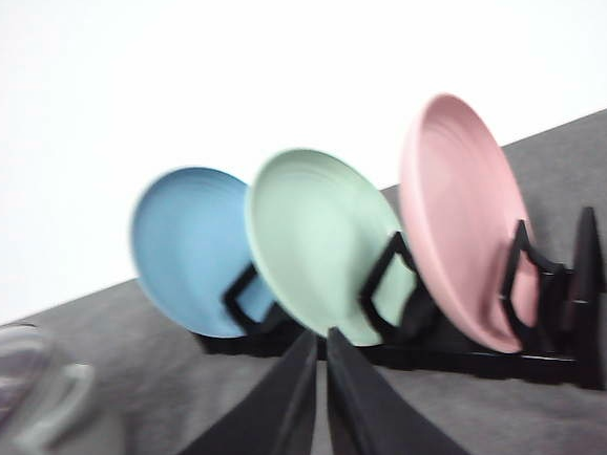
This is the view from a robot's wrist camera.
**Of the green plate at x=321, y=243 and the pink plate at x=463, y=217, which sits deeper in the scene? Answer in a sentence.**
Of the green plate at x=321, y=243 and the pink plate at x=463, y=217, the one farther from the camera is the green plate.

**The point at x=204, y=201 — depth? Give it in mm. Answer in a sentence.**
From where the picture was taken, the point at x=204, y=201 is about 565 mm away.

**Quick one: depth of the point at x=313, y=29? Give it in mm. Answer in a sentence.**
The z-distance from the camera to the point at x=313, y=29 is 675 mm.

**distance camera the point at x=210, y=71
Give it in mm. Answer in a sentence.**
The point at x=210, y=71 appears at a camera distance of 709 mm.

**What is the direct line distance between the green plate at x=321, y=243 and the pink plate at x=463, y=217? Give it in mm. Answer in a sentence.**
The vector from the green plate at x=321, y=243 to the pink plate at x=463, y=217 has a length of 138 mm.

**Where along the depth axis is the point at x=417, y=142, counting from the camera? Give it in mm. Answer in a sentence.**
The image puts the point at x=417, y=142 at a depth of 309 mm.

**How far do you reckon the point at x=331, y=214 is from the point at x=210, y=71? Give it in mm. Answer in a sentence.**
Measured point to point, the point at x=331, y=214 and the point at x=210, y=71 are 349 mm apart.

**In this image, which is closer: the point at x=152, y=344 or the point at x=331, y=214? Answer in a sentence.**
Between the point at x=152, y=344 and the point at x=331, y=214, the one that comes first in depth is the point at x=331, y=214.

